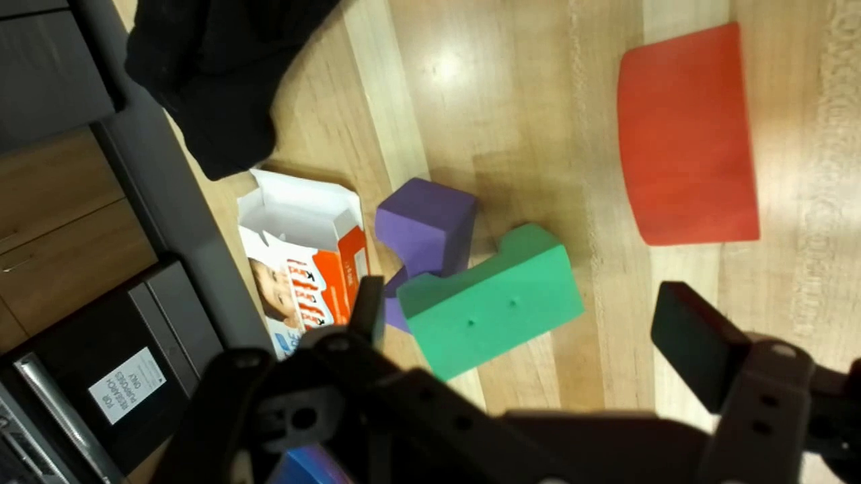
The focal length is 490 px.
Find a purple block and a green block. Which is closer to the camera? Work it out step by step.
Purple block: at (426, 216), depth: about 23.0 cm
Green block: at (476, 311), depth: about 20.7 cm
Compare the depths: 20.7 < 23.0
Answer: green block
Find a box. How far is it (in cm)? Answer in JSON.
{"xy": [300, 214], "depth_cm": 31.4}
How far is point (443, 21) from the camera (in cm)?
21.7
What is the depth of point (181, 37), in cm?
23.6
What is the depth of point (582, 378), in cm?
27.8
